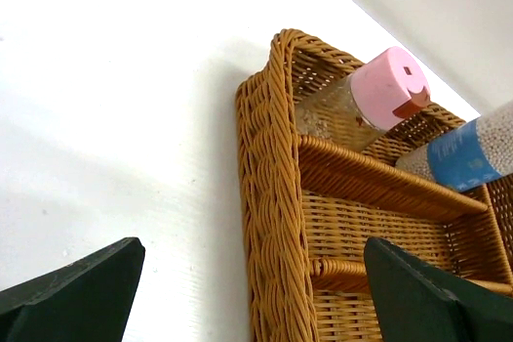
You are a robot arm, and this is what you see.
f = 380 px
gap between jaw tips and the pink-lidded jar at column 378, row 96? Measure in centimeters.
15.3 cm

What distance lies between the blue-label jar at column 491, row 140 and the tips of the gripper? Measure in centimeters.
27.3 cm

